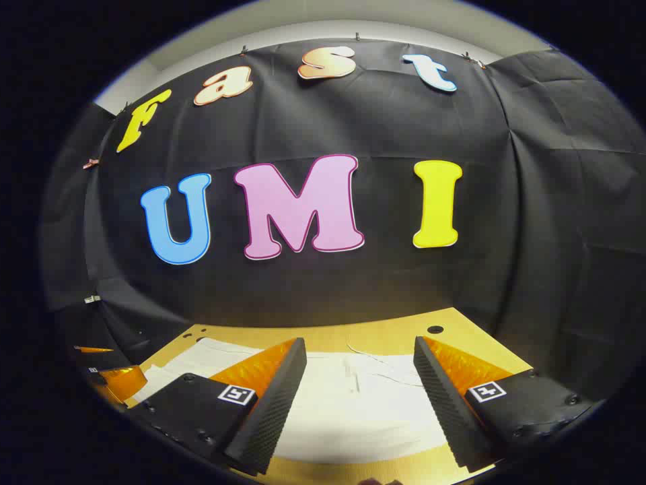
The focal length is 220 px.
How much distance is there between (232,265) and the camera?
58.8 centimetres

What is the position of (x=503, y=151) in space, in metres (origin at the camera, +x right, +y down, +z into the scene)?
(0.647, -0.400, 0.522)

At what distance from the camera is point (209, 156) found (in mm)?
506

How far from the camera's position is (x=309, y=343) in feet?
1.901

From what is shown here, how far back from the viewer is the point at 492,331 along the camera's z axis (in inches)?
22.89

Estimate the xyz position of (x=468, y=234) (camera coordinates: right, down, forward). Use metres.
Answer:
(0.478, -0.033, 0.598)

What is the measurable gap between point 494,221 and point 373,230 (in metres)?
0.477

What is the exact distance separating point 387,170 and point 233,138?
0.441m

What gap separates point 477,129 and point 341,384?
0.955 meters

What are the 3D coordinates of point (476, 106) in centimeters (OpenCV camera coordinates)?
(52.3, -58.0, 48.0)

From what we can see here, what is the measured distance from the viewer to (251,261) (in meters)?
0.583

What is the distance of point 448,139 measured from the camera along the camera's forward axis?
1.695 ft

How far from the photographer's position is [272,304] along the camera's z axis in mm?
629

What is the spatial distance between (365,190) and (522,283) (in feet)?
2.280

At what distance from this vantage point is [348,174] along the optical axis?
0.525 metres

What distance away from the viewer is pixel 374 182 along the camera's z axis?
540 millimetres

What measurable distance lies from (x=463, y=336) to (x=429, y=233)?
377 millimetres

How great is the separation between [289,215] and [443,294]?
1.917 feet
